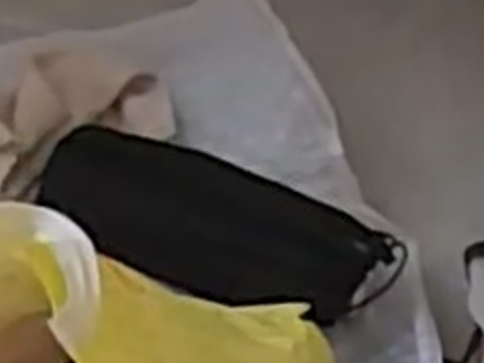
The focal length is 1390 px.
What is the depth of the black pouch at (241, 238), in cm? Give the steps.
Opposite edges: (47, 159), (380, 296)
Real span ≈ 27.6 cm
Apparent span = sqrt((380 - 47)^2 + (296 - 159)^2) = 360 px
Distance from the camera = focal length * real span / apparent span = 1390 * 27.6 / 360 = 106.6 cm
